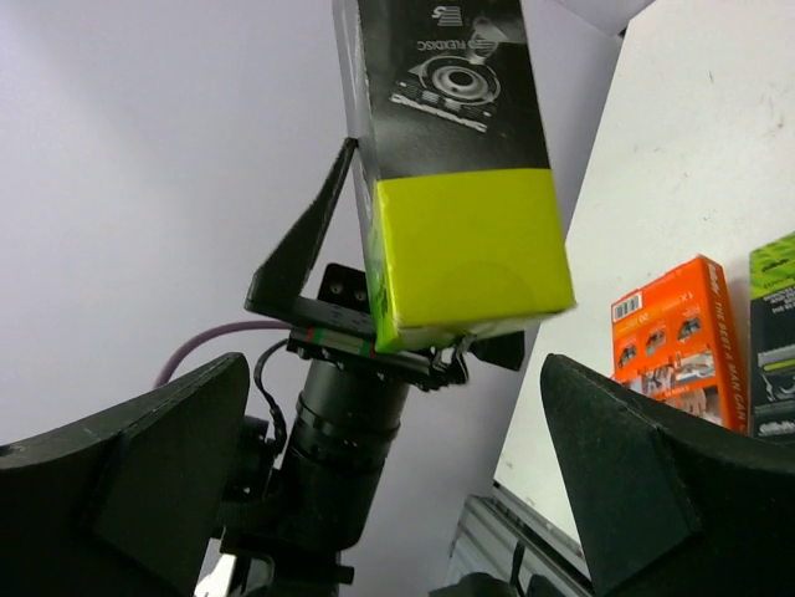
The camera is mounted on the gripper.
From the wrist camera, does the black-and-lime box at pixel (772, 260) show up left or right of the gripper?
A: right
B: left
A
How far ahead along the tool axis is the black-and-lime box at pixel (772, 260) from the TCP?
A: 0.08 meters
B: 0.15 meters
B
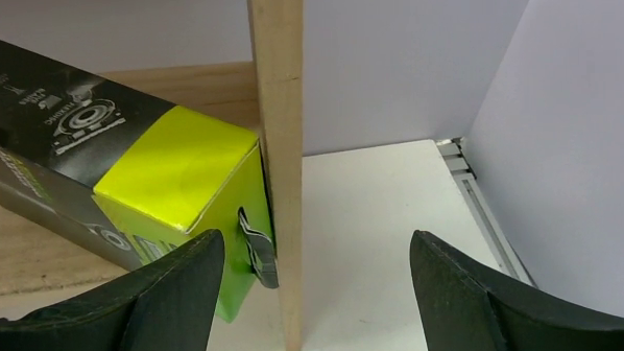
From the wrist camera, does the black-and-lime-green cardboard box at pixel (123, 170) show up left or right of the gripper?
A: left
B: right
A
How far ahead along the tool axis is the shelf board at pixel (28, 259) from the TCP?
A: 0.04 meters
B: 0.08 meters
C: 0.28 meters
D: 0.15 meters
A
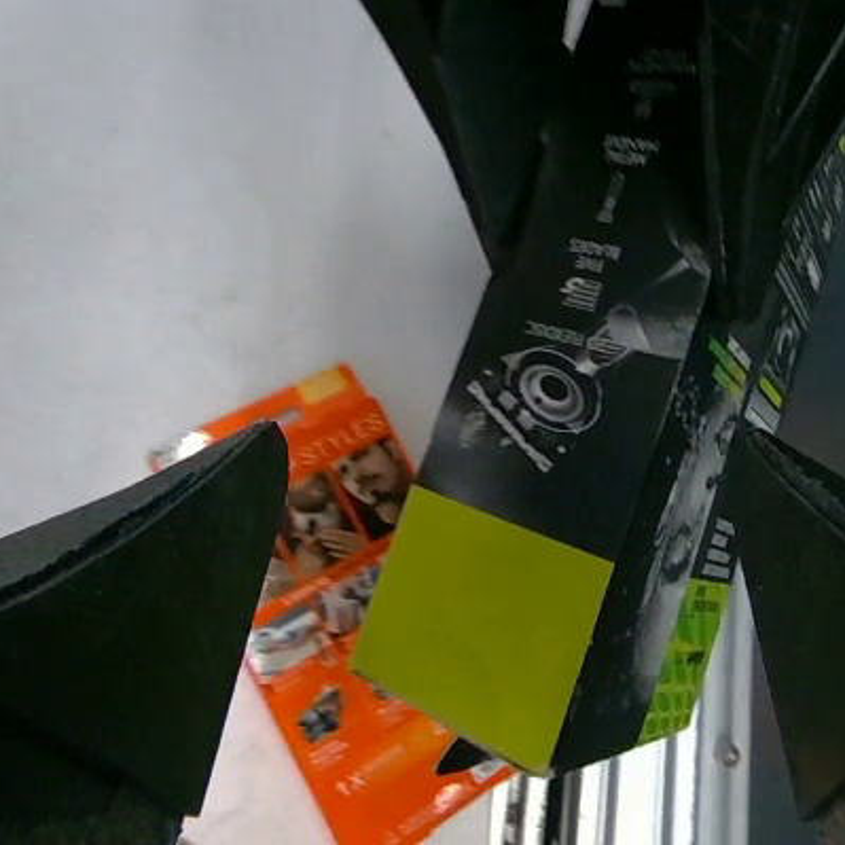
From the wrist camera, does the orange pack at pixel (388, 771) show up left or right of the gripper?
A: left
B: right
A
